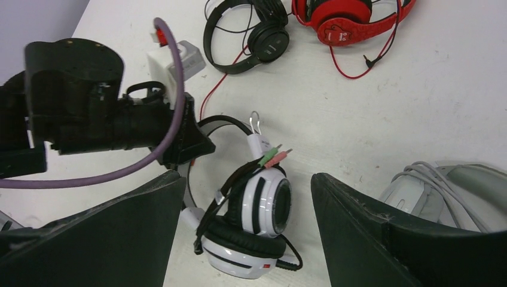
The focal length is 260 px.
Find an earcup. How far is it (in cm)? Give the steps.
Position in the image: (257, 246)
Edges: (209, 227), (283, 253)
Size in pixels = sqrt((283 - 209)**2 + (253 - 227)**2) = 78 px
Physical size ~ 8.9 cm
Distance from the camera = focal length * physical size / size in pixels = 260 * 8.9 / 78 = 29.7 cm
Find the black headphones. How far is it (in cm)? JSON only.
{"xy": [268, 38], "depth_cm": 41.5}
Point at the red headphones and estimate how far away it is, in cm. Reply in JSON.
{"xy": [342, 26], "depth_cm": 37.6}
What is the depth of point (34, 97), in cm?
20.7
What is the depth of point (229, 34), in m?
0.518
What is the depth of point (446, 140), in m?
0.351
